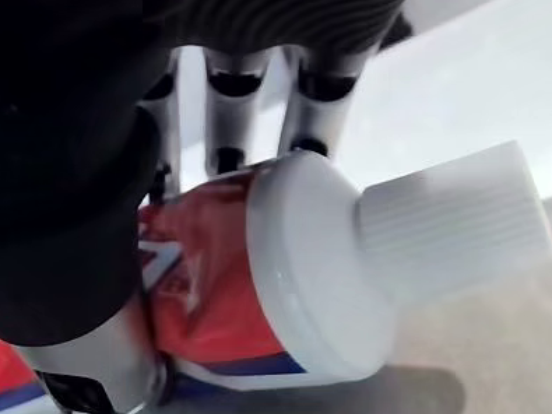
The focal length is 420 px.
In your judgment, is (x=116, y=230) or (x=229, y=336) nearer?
(x=116, y=230)

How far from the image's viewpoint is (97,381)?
7.8 cm

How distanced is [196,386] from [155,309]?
1.08 inches

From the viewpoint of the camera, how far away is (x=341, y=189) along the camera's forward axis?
0.09m

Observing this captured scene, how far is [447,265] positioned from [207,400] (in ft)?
0.21

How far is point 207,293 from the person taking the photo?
85mm

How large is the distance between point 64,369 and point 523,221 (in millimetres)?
92

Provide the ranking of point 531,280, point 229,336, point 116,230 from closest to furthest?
point 116,230 < point 229,336 < point 531,280

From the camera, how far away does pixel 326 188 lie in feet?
0.29

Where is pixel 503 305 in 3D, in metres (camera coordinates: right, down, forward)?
(0.057, 0.025, 0.114)

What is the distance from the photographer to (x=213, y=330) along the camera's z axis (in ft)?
0.27

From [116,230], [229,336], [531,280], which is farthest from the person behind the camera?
[531,280]

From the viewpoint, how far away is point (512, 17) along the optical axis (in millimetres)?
346

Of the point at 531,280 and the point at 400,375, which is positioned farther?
the point at 531,280

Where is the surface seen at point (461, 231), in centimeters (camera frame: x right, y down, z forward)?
(3.6, 0.5, 8.8)

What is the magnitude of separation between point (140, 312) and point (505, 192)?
76mm

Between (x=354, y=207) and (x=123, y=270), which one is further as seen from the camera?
(x=354, y=207)

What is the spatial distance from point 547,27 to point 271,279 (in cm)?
35.6

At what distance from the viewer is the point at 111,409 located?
0.275 ft

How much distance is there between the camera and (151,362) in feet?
0.29

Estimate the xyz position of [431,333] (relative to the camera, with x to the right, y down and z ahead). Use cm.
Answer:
(3.8, 3.2, 10.9)

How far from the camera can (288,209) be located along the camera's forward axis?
81 mm

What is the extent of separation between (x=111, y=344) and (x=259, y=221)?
0.04 m
